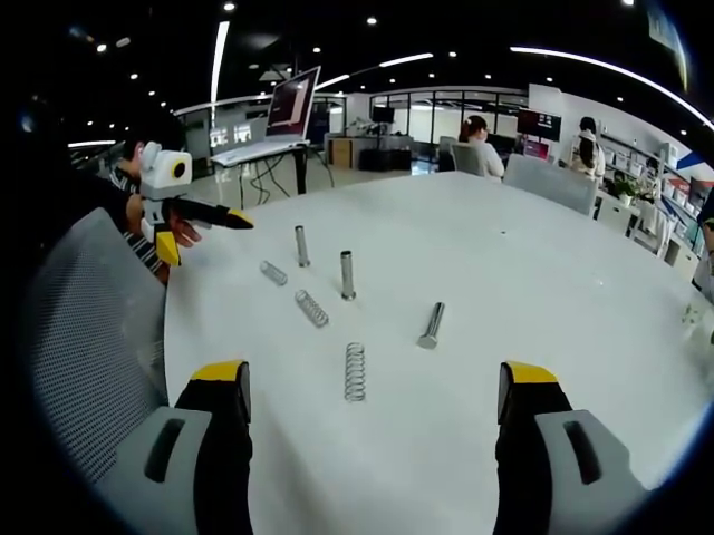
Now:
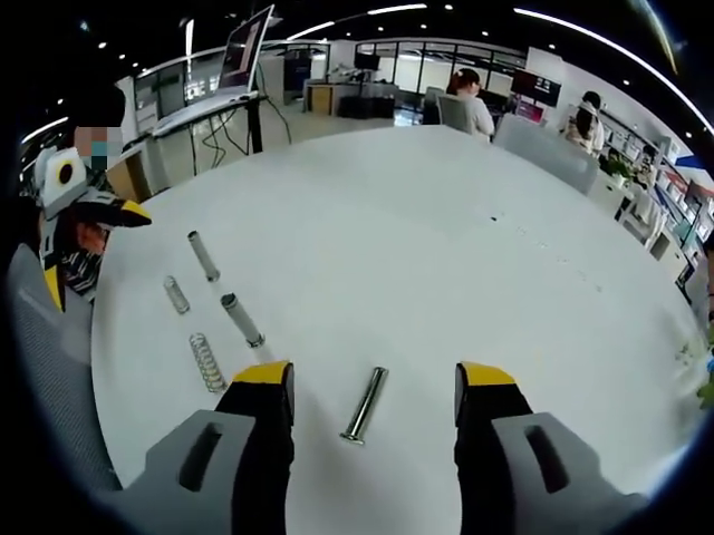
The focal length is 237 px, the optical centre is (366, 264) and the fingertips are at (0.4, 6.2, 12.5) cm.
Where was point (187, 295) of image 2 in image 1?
[284, 274]
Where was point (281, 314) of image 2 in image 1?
[364, 283]
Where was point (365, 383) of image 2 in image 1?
[430, 311]
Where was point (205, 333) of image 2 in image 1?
[306, 294]
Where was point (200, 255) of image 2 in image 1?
[300, 245]
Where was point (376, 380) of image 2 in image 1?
[437, 308]
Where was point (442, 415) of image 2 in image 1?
[488, 334]
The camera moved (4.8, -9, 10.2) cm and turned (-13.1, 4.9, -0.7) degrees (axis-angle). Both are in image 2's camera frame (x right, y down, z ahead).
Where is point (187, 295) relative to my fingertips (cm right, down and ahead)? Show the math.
Match in image 1: (284, 274)
Lens distortion: too large to triangulate
Depth ≈ 19.5 cm
Right of the camera ≈ -18.7 cm
Down from the camera ≈ 3.3 cm
Offset = (right, down, depth) - fingertips = (-18.7, 3.3, 19.5) - (0.4, 6.2, 12.5) = (-19.1, -2.9, 7.0) cm
Between the fingers? no
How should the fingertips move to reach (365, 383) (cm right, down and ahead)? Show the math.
Match in image 1: (430, 311)
Lens distortion: small
Without the rotation = (430, 311) rotated by (13.1, -4.9, 0.7) degrees = (407, 256)
Shift in y = 256 - 383 = -127 px
Pixels from centre = 256 - 264 = -8 px
Depth = (focal length * move down - pixels from centre * move ahead) / shift = (237 * (-9) - (-8) * 10.2) / (-127) = (-2133 - (-81.6)) / (-127) = -2051.4 / (-127) = 16.2 cm
Right of the camera ≈ -0.1 cm
Down from the camera ≈ 9.1 cm
Offset = (right, down, depth) - fingertips = (-0.1, 9.1, 16.2) - (0.4, 6.2, 12.5) = (-0.5, 2.9, 3.7) cm
Between the fingers? no
